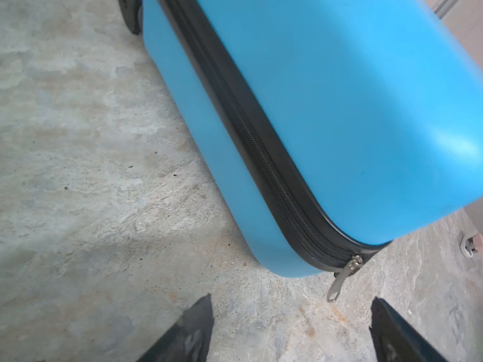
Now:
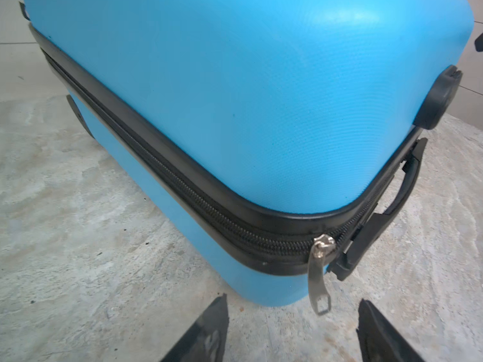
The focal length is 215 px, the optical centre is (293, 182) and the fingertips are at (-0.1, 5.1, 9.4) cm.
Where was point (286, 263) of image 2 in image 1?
[325, 263]
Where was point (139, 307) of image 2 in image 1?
[163, 231]
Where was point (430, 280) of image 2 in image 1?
[378, 294]
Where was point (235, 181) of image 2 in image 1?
[325, 204]
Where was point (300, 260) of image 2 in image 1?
[335, 264]
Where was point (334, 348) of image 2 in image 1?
[303, 316]
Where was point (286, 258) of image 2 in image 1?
[328, 260]
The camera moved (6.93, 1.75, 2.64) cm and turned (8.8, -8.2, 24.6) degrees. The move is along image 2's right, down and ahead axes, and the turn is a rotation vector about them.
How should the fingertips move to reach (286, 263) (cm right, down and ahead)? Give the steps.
In image 1: (325, 263)
Lens distortion: small
With the camera's turn undone = (325, 263) rotated by (-8.8, 8.2, -24.6) degrees = (402, 276)
Shift in x = 402 - 286 = 116 px
Pixels from centre = 402 - 293 = 109 px
Depth = (focal length * move right - pixels from centre * move ahead) / shift = (215 * 6.93 - 109 * 2.64) / 116 = (1489.95 - 287.76) / 116 = 1202.19 / 116 = 10.4 cm
Right of the camera: about -0.3 cm
Down from the camera: about 3.6 cm
From the fingertips = (right, down, depth) - fingertips = (-0.3, 3.6, 10.4) - (-0.1, 5.1, 9.4) = (-0.2, -1.5, 1.0) cm
Between the fingers? maybe
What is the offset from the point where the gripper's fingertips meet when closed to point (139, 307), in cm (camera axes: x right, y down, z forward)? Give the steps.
In image 1: (163, 231)
Lens distortion: small
With the camera's turn undone = (163, 231) rotated by (-8.8, 8.2, -24.6) degrees = (232, 306)
Shift in x = 232 - 139 = 93 px
Pixels from centre = 232 - 293 = -61 px
Depth = (focal length * move right - pixels from centre * move ahead) / shift = (215 * 6.93 - (-61) * 2.64) / 93 = (1489.95 - (-161.04)) / 93 = 1650.99 / 93 = 17.8 cm
Right of the camera: about -12.7 cm
Down from the camera: about 9.7 cm
From the fingertips = (right, down, depth) - fingertips = (-12.7, 9.7, 17.8) - (-0.1, 5.1, 9.4) = (-12.6, 4.6, 8.4) cm
Between the fingers? no
